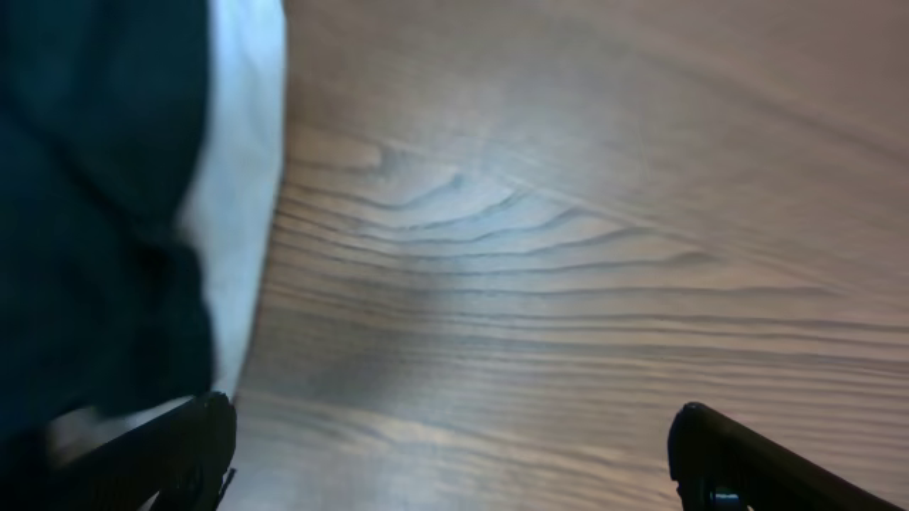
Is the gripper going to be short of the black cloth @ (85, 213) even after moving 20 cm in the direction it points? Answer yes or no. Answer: No.
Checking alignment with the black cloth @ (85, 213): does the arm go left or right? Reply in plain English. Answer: With the gripper as reference, the black cloth @ (85, 213) sits to the left.
